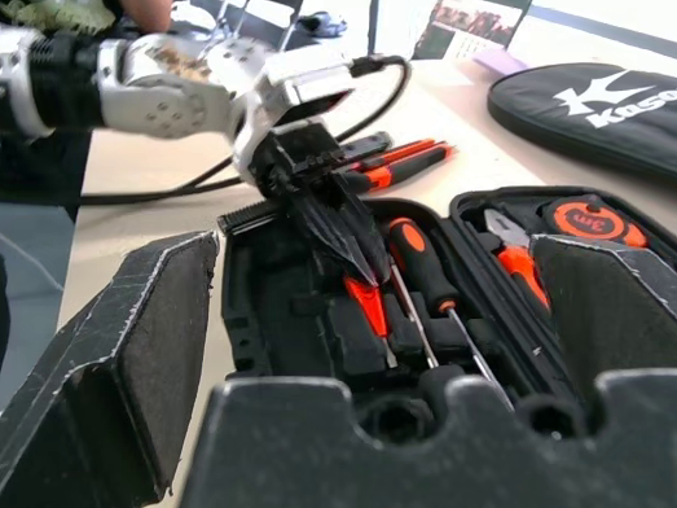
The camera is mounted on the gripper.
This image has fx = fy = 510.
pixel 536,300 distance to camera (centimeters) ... 28
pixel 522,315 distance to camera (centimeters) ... 27
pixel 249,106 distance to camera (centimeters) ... 30
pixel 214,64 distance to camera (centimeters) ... 32
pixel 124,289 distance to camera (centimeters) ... 7
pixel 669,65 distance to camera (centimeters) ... 81
